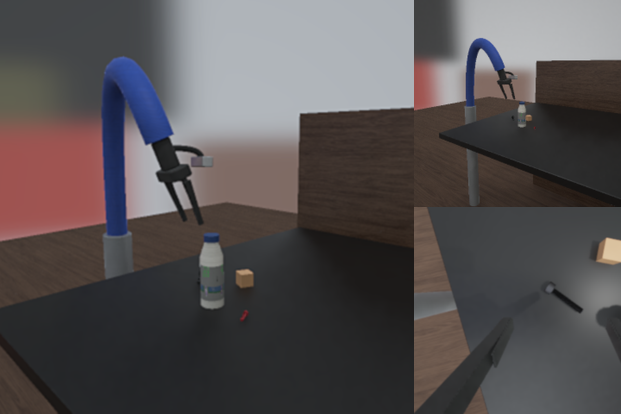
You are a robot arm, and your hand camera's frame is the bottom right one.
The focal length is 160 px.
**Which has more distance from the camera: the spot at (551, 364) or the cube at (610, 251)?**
spot at (551, 364)

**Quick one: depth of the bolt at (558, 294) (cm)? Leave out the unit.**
23.2

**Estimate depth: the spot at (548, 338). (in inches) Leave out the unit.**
10.2

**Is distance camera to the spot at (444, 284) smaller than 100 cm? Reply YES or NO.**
NO.

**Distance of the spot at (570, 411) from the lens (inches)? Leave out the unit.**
10.7

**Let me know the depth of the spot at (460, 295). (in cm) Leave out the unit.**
27.5

